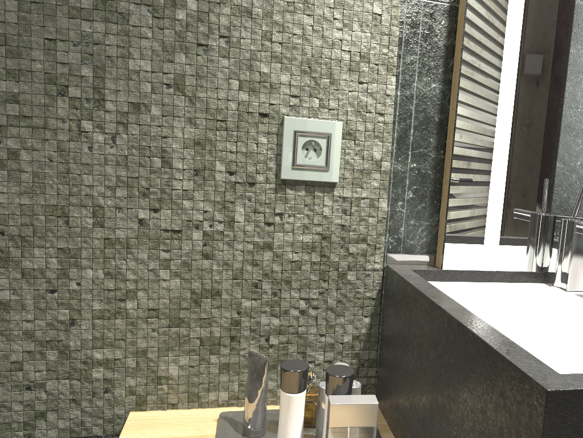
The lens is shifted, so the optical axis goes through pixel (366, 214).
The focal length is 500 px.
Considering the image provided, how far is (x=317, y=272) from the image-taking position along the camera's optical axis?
108cm

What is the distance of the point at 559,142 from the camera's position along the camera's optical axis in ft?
3.73

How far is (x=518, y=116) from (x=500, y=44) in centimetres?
16

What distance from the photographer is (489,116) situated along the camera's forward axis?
1.09 m

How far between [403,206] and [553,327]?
1.33ft

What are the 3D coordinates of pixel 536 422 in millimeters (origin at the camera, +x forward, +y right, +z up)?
(543, 186, -226)

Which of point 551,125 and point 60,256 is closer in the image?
point 60,256

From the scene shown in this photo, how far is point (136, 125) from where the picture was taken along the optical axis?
3.16 feet

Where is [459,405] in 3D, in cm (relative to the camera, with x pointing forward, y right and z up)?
(73, 14, -28)

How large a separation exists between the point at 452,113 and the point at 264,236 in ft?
1.60

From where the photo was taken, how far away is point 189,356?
1.04 m

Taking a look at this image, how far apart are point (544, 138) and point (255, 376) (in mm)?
801

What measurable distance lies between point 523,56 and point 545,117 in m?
0.14

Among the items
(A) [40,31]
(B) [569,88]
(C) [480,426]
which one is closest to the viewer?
(C) [480,426]

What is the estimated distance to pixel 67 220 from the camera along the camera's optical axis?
958mm

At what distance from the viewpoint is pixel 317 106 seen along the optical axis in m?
1.04

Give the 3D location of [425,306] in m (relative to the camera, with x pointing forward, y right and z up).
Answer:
(0.88, 0.10, -0.16)

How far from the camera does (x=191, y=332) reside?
1.04 m

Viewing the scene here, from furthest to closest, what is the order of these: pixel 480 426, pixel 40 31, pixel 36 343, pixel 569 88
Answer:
1. pixel 569 88
2. pixel 36 343
3. pixel 40 31
4. pixel 480 426

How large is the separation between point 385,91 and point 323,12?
0.20 metres

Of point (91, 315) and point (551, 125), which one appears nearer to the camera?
point (91, 315)

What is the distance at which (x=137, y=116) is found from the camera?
0.96m

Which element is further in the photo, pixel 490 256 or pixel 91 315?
pixel 490 256
